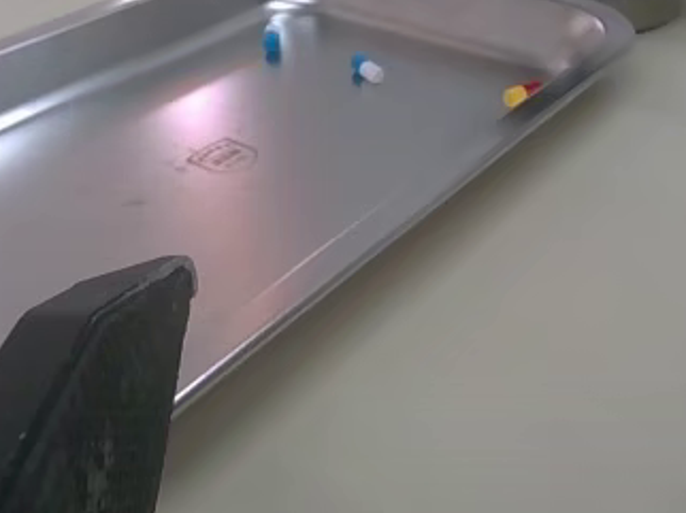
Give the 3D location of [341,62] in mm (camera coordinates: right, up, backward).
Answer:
(0, 88, -375)

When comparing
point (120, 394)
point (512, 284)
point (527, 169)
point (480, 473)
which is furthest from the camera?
point (527, 169)

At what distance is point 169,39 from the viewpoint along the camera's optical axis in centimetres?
39.8

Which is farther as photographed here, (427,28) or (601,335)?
(427,28)

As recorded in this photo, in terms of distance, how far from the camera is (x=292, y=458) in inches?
7.49

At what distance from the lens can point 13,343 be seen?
76 mm

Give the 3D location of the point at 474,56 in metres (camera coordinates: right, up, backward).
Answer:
(0.059, 0.090, -0.368)

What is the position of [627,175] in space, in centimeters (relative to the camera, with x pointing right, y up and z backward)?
(9.8, 2.8, -28.0)

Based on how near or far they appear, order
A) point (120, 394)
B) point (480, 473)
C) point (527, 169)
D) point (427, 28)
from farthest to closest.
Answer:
point (427, 28), point (527, 169), point (480, 473), point (120, 394)

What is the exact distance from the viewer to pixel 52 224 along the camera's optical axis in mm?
280

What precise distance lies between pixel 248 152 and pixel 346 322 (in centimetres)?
11.1

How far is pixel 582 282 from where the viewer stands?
0.772 feet

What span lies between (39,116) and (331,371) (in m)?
0.197

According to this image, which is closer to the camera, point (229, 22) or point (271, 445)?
point (271, 445)

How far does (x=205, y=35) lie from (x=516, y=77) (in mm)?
156

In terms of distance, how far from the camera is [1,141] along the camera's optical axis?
0.327 m

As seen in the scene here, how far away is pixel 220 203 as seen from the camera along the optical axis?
28.8 centimetres

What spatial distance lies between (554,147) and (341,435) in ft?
0.497

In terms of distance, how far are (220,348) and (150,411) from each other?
4.14 inches

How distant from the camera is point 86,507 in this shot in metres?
0.072

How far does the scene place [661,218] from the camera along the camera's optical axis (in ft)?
0.850

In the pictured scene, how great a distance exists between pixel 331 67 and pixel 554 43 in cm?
9.9

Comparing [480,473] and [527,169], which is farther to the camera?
[527,169]
